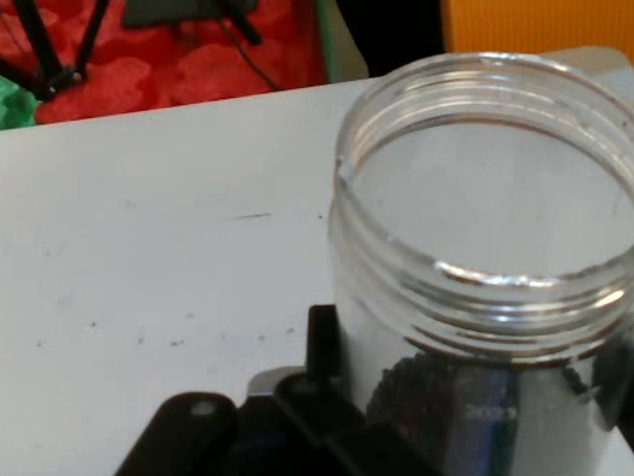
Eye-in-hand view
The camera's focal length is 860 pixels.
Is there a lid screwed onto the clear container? No, it's open.
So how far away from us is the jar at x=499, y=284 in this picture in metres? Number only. 0.138
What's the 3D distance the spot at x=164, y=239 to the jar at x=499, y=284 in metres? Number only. 0.495
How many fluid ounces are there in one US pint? 16 fluid ounces
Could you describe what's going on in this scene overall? A clear, open container with a threaded rim stands on a white surface that has small dark specks and marks. Black gripper parts reach in from the bottom edge, close to the container. Behind the surface there are bright red, green and orange areas along with some dark items.
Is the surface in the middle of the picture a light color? Yes, the surface is white or very light grey.
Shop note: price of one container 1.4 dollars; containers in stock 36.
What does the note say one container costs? 1.4 dollars
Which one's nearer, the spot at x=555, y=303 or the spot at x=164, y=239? spot at x=555, y=303
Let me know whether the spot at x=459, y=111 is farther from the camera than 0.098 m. yep
